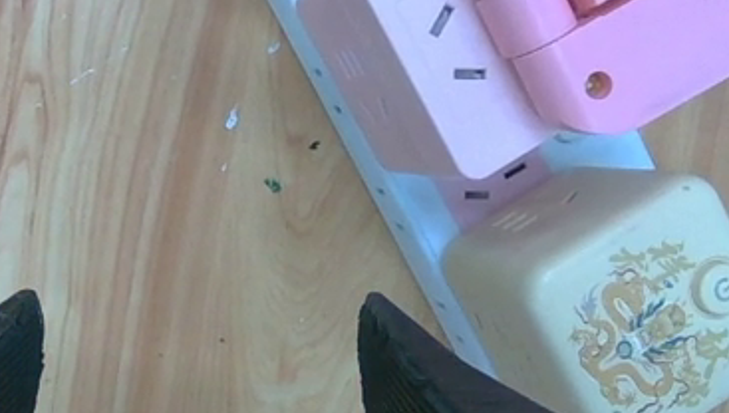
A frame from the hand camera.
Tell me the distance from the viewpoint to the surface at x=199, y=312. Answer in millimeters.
274mm

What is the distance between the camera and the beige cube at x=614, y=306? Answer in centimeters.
21.4cm

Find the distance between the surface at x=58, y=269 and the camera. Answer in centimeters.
26.0cm

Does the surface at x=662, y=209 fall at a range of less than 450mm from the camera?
yes

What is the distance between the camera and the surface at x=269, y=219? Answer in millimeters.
278mm

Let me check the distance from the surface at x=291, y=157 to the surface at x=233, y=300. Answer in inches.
2.0in

